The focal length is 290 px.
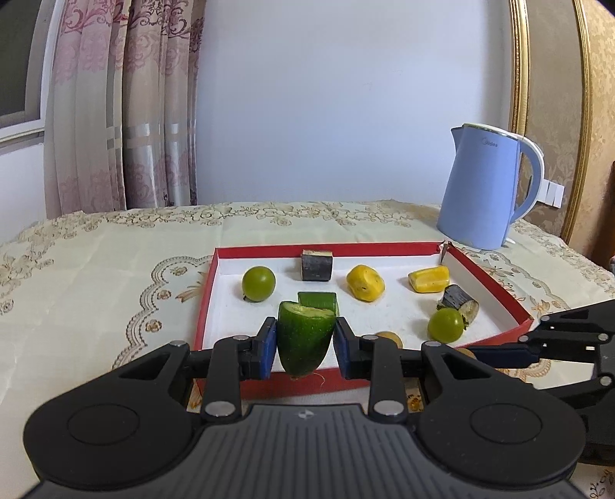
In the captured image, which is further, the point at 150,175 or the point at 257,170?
the point at 257,170

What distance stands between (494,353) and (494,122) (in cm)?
105.5

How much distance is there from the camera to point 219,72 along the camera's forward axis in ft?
3.307

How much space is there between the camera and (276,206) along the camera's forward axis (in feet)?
1.842

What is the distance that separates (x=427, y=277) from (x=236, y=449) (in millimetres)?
311

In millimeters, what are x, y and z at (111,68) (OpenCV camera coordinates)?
(-544, -525, 535)

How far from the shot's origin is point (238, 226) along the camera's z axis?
1.507ft

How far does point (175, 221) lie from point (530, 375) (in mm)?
557

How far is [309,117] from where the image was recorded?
1034 mm

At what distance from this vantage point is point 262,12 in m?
0.870

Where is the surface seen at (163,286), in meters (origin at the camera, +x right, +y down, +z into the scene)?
(-0.163, 0.035, 0.301)

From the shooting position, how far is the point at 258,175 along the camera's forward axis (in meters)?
1.177

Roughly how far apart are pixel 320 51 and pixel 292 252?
3.187ft

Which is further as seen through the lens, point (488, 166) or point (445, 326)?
point (488, 166)

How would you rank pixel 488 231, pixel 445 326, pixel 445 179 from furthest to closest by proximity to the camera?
pixel 445 179, pixel 488 231, pixel 445 326

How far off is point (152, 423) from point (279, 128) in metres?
1.166

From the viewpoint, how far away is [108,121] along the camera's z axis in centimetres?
60.3

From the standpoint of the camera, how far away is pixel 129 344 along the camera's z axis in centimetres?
21.4

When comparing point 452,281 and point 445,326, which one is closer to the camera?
point 445,326

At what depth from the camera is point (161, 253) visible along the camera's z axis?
0.366 meters

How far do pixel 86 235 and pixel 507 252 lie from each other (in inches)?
30.77

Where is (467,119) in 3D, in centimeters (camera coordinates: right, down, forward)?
(60.8, -51.2, 86.7)

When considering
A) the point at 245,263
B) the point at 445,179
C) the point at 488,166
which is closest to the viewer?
the point at 245,263
